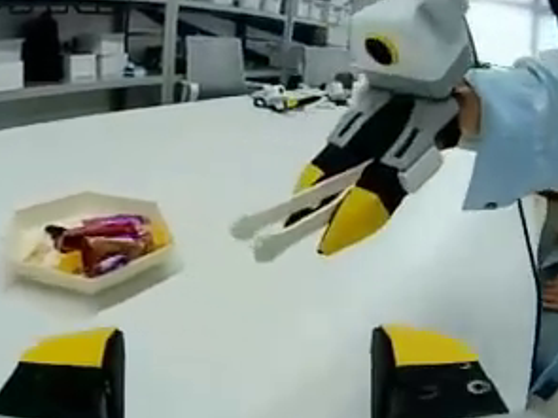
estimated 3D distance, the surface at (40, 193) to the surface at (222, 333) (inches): 16.5
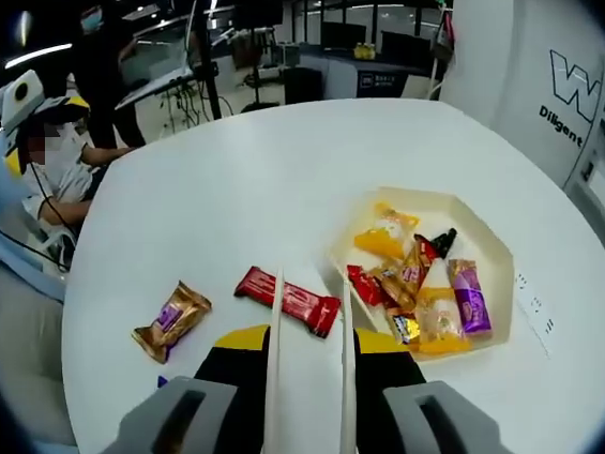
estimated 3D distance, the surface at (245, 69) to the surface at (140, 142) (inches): 121.7
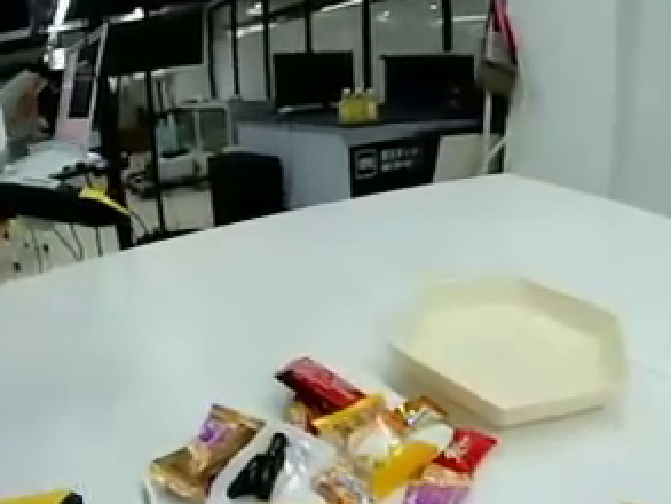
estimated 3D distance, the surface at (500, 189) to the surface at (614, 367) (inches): 28.7
